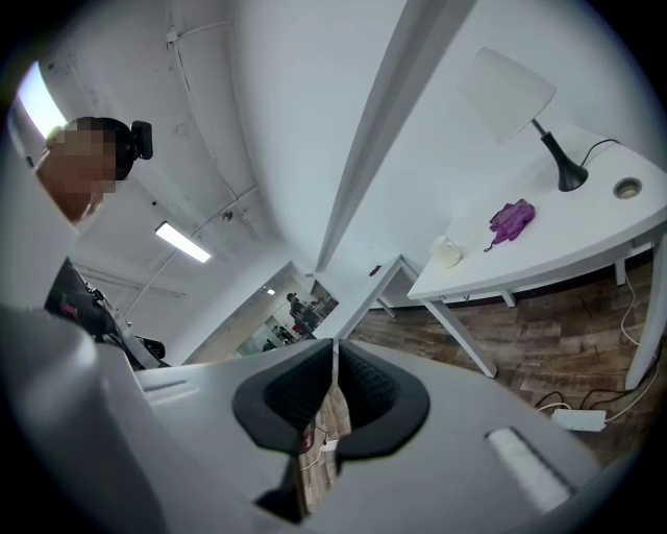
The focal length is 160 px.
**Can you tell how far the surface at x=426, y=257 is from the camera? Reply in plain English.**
Roughly 44 inches.

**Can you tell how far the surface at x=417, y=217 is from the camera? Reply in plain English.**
Roughly 38 inches.

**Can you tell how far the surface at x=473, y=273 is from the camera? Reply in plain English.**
Roughly 13 inches.

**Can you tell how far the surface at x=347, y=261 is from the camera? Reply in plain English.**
Roughly 88 inches.

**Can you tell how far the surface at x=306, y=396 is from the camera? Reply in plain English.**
Roughly 3 inches.

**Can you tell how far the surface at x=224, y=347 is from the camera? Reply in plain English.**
Roughly 142 inches.

